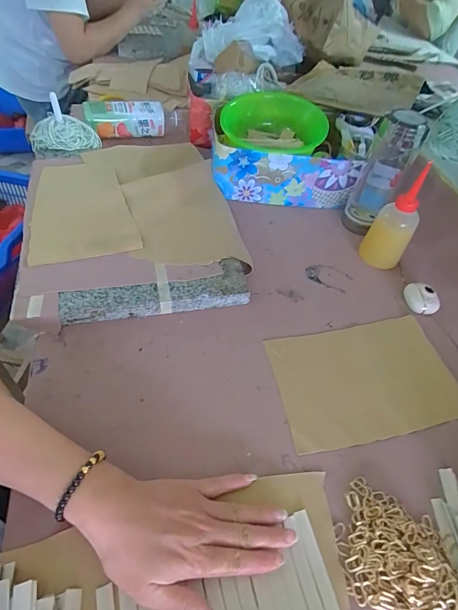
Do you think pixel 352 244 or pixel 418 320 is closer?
pixel 418 320

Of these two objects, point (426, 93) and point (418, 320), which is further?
point (426, 93)

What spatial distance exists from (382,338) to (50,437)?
417 millimetres

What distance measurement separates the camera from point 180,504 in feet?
1.023

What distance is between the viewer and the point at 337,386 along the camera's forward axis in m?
0.439

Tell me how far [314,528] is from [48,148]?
0.726 m

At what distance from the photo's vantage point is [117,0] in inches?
45.14

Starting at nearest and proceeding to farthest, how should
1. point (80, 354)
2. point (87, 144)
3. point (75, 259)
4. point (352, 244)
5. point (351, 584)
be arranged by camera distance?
point (351, 584) → point (80, 354) → point (75, 259) → point (352, 244) → point (87, 144)

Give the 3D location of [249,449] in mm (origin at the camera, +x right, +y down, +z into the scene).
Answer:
(21, 155, 379)

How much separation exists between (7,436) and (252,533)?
0.750 feet

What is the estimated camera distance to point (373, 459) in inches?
15.14

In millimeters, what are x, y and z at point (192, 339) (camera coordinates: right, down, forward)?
(-47, 44, 458)

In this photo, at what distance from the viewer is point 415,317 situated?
20.48 inches

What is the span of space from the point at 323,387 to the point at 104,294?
0.301 meters

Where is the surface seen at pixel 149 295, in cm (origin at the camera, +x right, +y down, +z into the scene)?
(-10.4, -1.2, 46.7)

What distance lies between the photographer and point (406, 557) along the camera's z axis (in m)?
0.315

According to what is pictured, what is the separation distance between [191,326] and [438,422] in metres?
0.322

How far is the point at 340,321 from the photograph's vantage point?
1.656ft

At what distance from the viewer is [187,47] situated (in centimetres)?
103.0

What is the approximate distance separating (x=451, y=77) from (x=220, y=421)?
1282 mm

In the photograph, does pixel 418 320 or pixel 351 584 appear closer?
pixel 351 584

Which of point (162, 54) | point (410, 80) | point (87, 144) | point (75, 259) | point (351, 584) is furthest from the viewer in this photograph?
point (162, 54)

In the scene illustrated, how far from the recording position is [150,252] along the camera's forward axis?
20.14 inches
